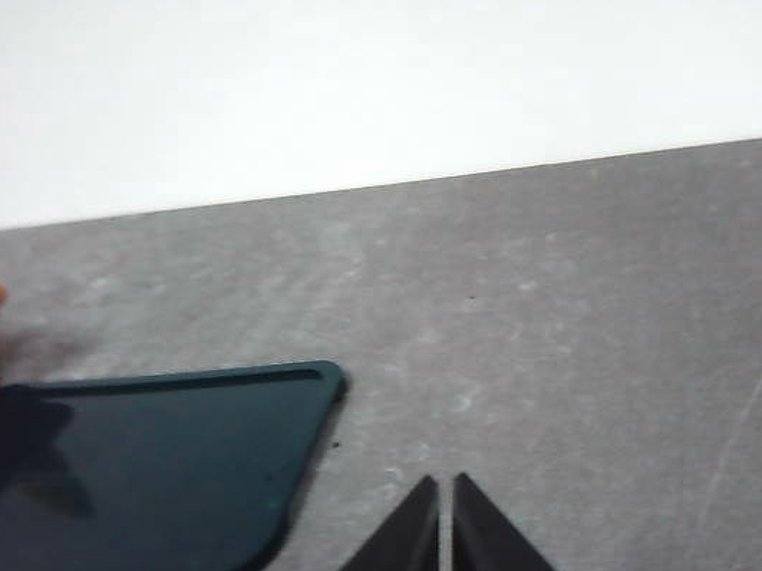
(1) Would the flat dark tray at pixel (142,471) remain out ahead of the end effector after it moves 0.09 meters forward? (Y/N)
Solution: Y
(2) Is the gripper more to the left than the flat dark tray at pixel (142,471) is? (Y/N)
Solution: N
